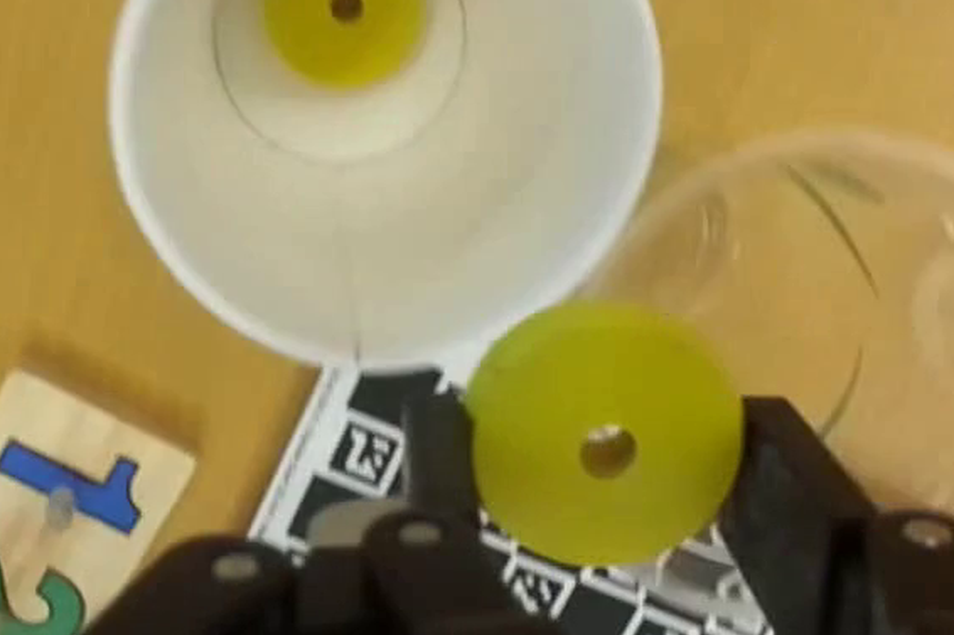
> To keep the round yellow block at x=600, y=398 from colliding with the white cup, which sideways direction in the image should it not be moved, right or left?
left
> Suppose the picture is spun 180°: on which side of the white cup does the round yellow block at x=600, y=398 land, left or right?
left
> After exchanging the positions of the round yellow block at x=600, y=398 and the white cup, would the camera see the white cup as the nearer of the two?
yes
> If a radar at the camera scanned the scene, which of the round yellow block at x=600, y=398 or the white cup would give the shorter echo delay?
the round yellow block
